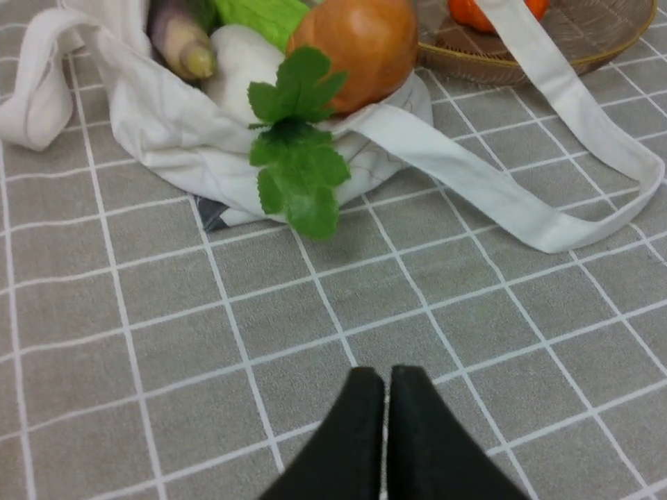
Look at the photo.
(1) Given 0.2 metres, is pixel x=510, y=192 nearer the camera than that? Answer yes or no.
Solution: No
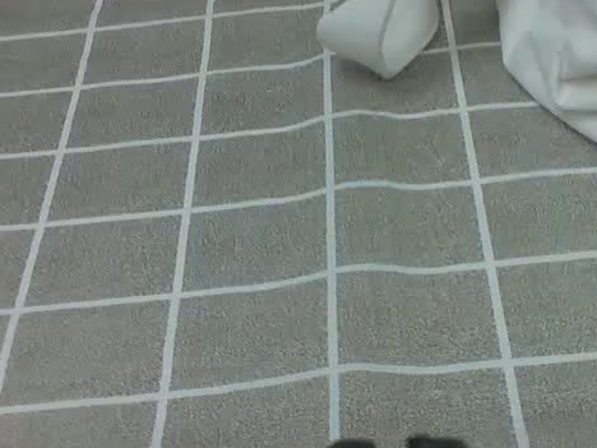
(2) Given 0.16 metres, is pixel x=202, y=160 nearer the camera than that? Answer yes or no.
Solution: No
